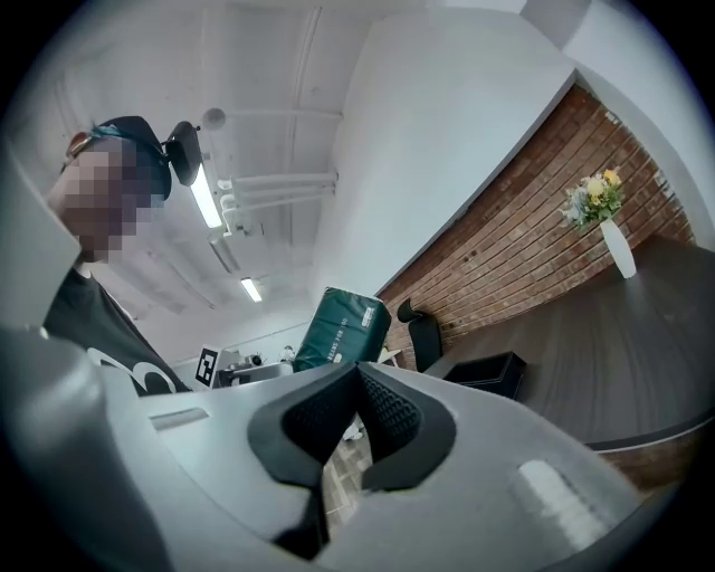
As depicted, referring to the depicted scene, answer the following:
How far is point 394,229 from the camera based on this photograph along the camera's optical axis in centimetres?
124.9

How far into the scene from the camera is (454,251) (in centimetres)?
100.0

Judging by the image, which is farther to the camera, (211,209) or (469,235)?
(211,209)

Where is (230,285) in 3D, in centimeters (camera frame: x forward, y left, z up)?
(350.6, 312.6, -5.7)

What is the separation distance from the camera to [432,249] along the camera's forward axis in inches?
45.01

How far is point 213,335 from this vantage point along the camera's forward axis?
3.609 m

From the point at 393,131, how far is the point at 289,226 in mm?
2099

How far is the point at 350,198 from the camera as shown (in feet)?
5.457

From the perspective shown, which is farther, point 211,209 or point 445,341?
point 211,209

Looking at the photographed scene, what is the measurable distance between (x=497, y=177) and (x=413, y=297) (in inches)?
42.40

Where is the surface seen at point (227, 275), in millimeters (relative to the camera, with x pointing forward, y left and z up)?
(3170, 2926, 171)

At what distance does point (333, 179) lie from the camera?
5.772ft

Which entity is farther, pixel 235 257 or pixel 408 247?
pixel 235 257

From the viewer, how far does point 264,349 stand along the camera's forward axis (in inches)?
152.86

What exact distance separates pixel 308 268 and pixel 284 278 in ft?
2.164

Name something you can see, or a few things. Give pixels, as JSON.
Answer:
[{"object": "brick wall", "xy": [525, 225]}]

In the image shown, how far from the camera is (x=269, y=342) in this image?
398.5 centimetres

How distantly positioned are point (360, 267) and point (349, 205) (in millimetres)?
696
